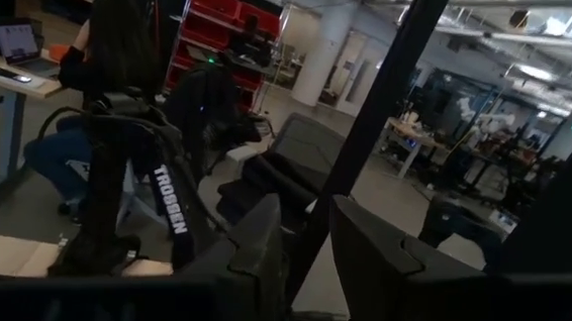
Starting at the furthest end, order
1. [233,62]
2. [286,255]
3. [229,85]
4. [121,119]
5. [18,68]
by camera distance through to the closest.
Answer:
[233,62] > [229,85] > [18,68] > [286,255] > [121,119]

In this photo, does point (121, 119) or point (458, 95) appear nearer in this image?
point (121, 119)

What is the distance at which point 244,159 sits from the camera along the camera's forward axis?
6.637 feet

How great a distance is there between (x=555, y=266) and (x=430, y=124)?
4.213 meters

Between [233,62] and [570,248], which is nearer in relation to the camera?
[570,248]

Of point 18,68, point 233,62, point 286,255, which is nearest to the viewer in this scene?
point 286,255

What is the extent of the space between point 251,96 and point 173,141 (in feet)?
12.120

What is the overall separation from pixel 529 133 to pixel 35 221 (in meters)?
6.077

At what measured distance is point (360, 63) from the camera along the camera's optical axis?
5.429 meters

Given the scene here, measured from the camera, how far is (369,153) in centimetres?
53.0

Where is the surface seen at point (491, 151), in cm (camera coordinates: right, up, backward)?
(317.4, 13.3, -511.5)

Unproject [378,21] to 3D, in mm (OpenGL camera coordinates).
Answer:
(1499, 2259, -5315)

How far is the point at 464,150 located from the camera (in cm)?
519.8

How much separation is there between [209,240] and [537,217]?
1997 millimetres

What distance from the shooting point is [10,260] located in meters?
0.600

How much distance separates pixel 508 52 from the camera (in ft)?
16.614

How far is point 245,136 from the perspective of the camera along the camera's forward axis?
114.17 inches

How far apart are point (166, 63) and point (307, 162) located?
2.370m

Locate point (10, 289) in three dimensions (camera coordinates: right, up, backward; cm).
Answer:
(-2.9, -1.4, -3.4)

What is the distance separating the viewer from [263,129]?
3.110 meters

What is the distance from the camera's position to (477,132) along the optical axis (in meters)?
5.235

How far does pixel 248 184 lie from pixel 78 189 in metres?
0.982
